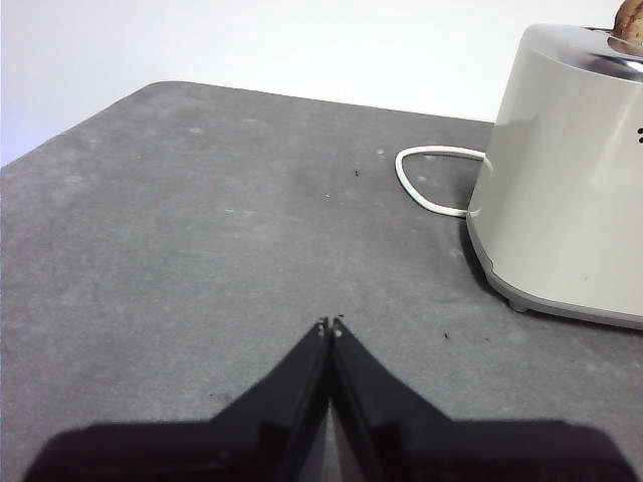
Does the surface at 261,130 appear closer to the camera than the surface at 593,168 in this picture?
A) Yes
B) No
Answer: B
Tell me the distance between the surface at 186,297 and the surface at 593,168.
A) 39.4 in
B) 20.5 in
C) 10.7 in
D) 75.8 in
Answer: C
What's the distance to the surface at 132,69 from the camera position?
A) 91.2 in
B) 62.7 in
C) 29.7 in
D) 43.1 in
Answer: C
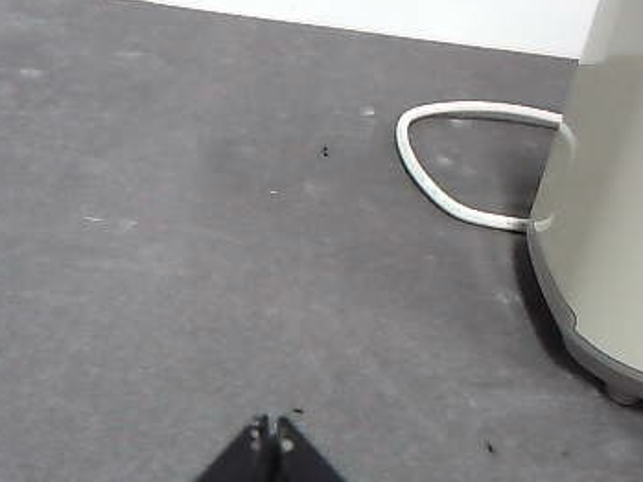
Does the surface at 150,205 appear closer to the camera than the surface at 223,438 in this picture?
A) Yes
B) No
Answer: B
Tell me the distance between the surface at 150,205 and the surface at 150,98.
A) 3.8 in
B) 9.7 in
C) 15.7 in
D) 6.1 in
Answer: D
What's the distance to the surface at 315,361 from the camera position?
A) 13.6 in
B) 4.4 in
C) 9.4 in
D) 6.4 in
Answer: A
